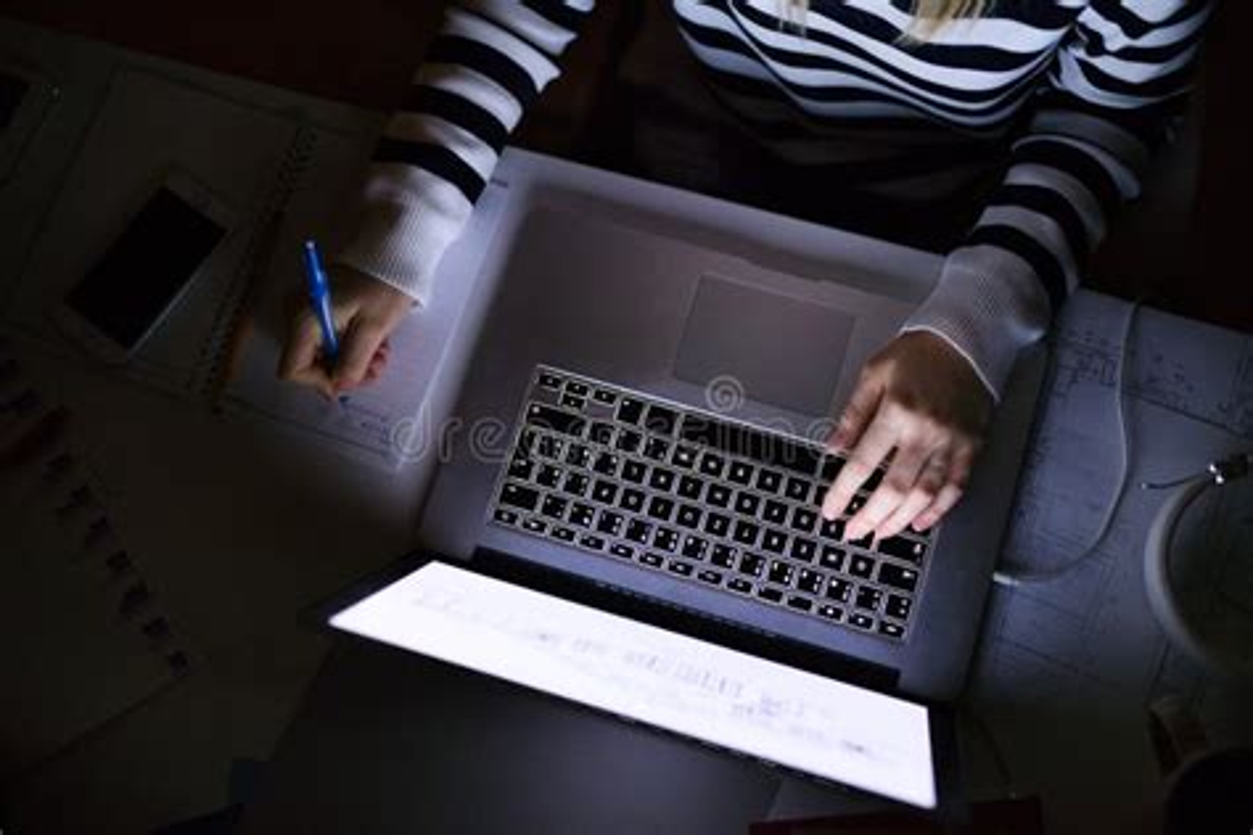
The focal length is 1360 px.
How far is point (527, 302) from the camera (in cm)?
87.7
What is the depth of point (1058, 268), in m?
0.849
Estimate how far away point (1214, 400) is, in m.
0.839
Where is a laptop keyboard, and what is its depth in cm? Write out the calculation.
Pixel: (701, 506)
Opposite edges: (516, 432), (918, 585)
Size in the image = √((918 − 516)² + (585 − 432)²) = 430 px
Actual size ≈ 26.4 cm
Distance = focal length × actual size / size in the image = 1360 × 26.4 / 430 = 83.5 cm
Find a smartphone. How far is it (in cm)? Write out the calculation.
Pixel: (146, 268)
Opposite edges: (83, 344), (207, 191)
Size in the image = √((207 − 83)² + (344 − 191)²) = 197 px
Actual size ≈ 13.6 cm
Distance = focal length × actual size / size in the image = 1360 × 13.6 / 197 = 93.9 cm
